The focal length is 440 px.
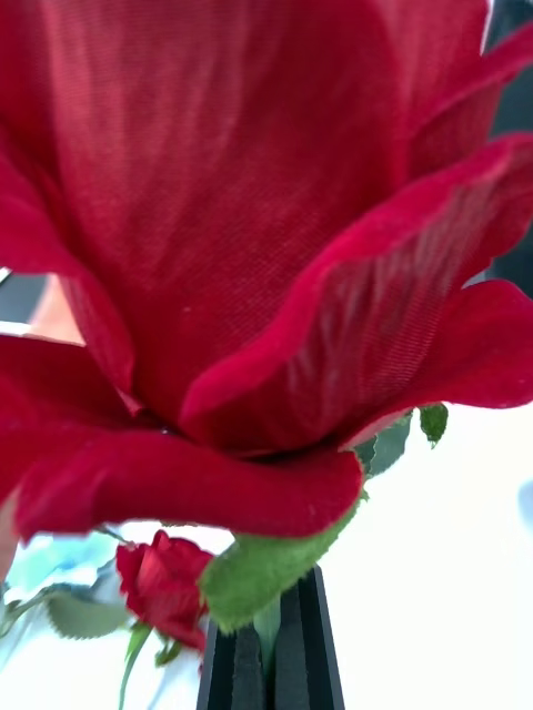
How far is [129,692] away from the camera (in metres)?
0.322

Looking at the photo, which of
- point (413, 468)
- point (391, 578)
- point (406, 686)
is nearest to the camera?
point (406, 686)

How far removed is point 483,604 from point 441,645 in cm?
4.1

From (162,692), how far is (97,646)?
0.231 ft

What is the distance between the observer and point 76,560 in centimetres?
35.7

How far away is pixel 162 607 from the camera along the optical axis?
0.311 meters

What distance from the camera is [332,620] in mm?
317

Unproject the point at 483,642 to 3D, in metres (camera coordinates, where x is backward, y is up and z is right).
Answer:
(-0.286, -0.190, 0.148)

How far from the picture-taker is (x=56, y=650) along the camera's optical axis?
0.356 m

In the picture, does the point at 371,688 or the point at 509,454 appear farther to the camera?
the point at 509,454

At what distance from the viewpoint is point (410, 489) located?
0.365m

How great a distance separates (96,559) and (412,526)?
0.863 ft

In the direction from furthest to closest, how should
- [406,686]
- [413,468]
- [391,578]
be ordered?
[413,468] → [391,578] → [406,686]

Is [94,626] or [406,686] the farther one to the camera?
[94,626]

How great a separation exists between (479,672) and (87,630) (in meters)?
0.295

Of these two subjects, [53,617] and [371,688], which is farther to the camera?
[53,617]

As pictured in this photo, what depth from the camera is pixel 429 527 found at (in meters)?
0.342

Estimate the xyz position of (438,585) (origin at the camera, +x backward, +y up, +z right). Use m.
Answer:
(-0.315, -0.167, 0.129)

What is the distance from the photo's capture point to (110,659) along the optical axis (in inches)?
13.41

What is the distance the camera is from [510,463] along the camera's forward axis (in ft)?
1.170

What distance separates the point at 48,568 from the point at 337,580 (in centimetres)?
22.6

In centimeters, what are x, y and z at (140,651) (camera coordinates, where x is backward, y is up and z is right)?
(-33.7, -23.1, -9.4)

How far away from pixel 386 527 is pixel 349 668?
0.102 m
